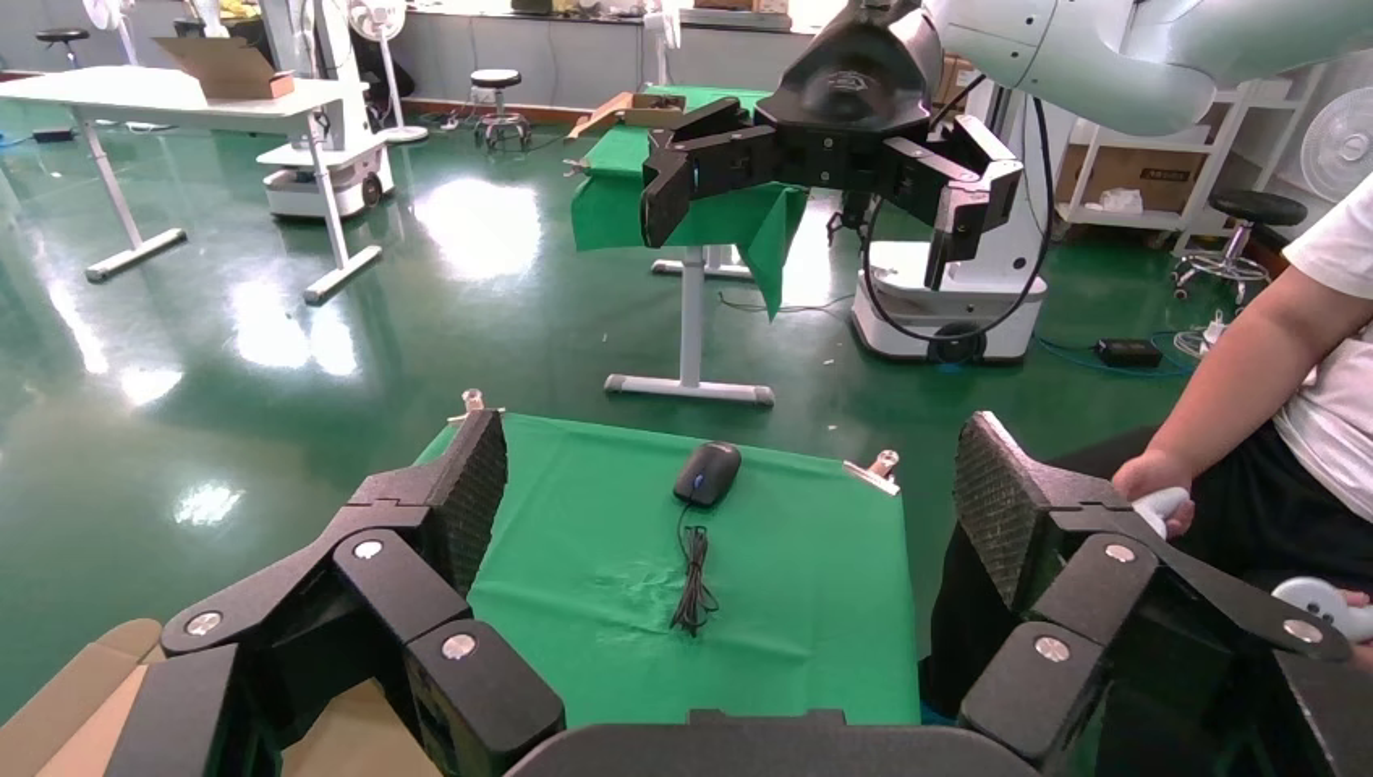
camera-to-black mouse at (708, 473) distance = 81.7 centimetres
the black mouse at (708, 473) breadth = 6.1 centimetres
